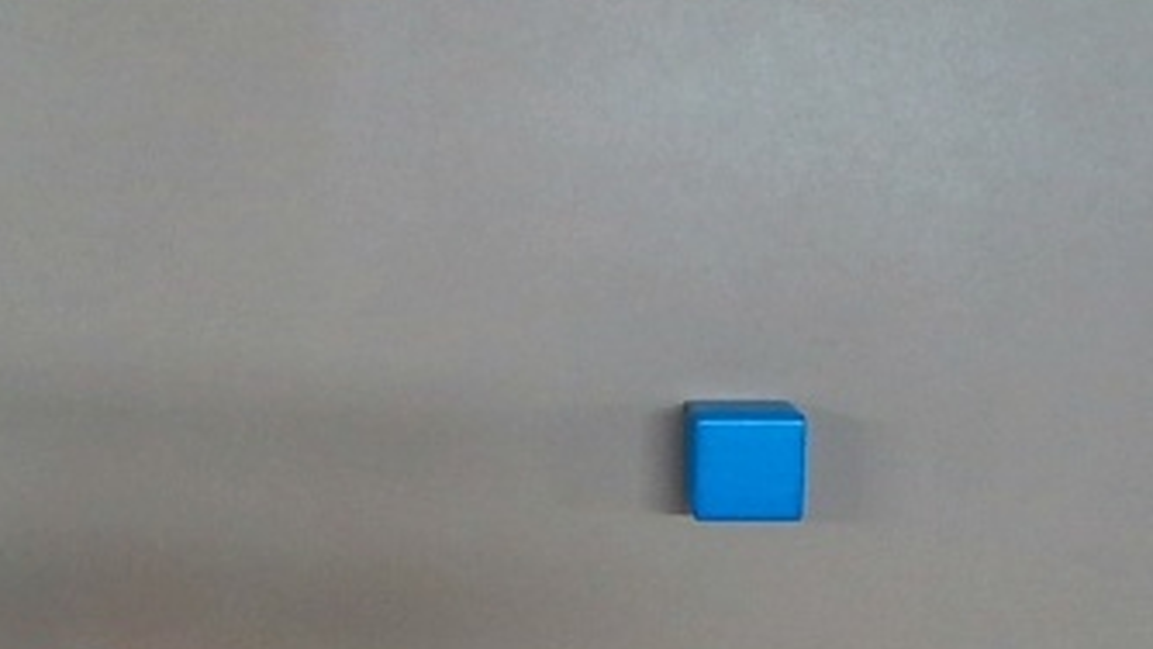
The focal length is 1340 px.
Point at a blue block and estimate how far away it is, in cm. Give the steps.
Location: (747, 443)
Endpoints: (688, 460), (806, 460)
Span in the image = 806 - 688 = 118 px
Actual span ≈ 5.2 cm
Depth = focal length * actual span / span in the image = 1340 * 5.2 / 118 = 59.1 cm
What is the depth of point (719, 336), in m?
0.640
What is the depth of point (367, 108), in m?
0.620
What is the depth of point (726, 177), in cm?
62.7
